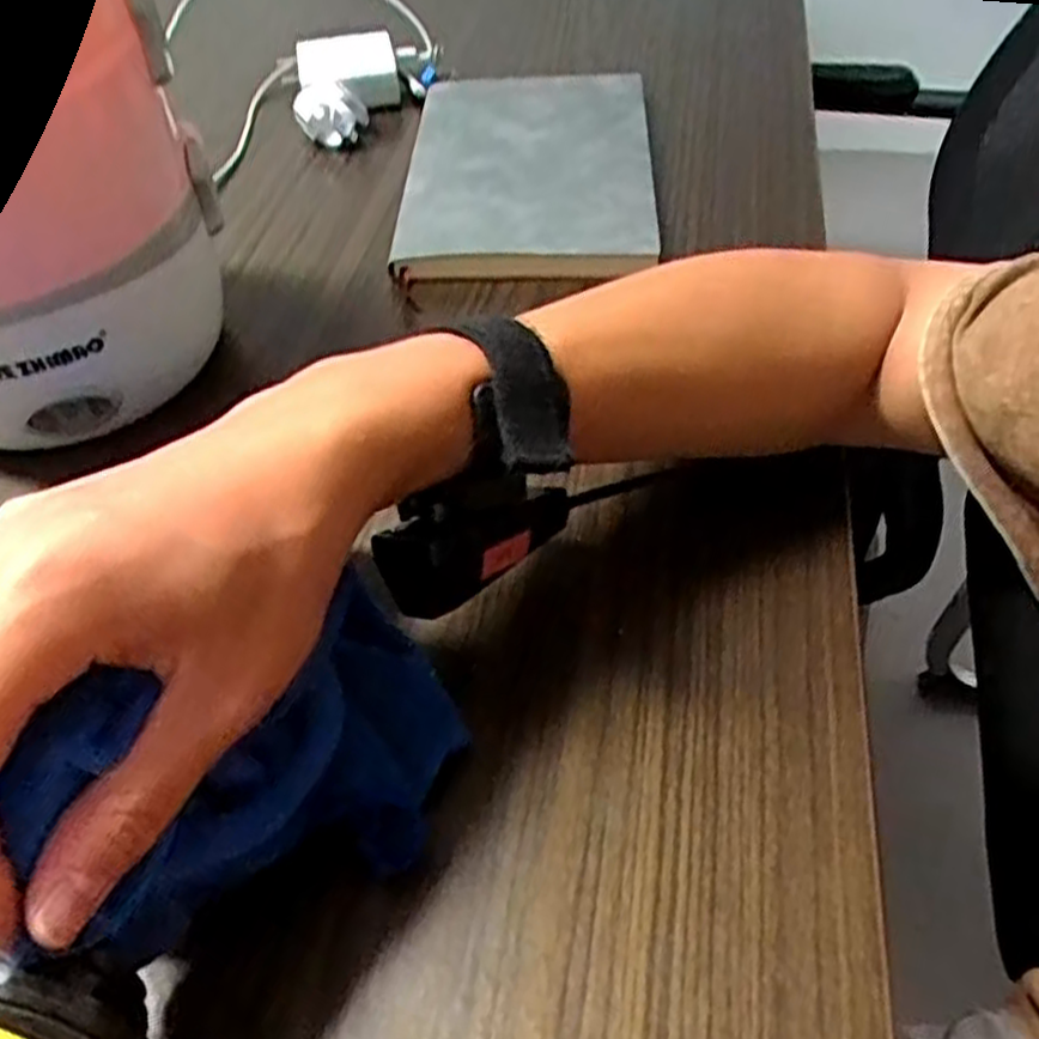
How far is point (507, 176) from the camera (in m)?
0.54
